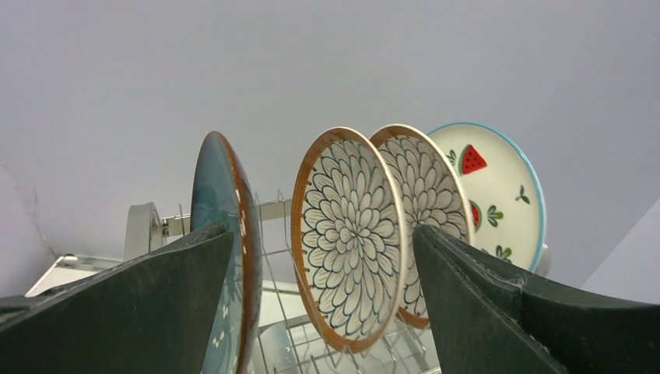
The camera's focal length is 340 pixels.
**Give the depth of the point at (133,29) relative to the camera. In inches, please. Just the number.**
18.6

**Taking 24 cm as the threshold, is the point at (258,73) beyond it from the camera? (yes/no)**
yes

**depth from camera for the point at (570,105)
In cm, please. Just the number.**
49.9

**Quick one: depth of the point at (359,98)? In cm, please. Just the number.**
51.3

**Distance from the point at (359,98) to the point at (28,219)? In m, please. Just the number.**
0.729

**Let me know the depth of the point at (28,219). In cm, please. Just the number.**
69.9

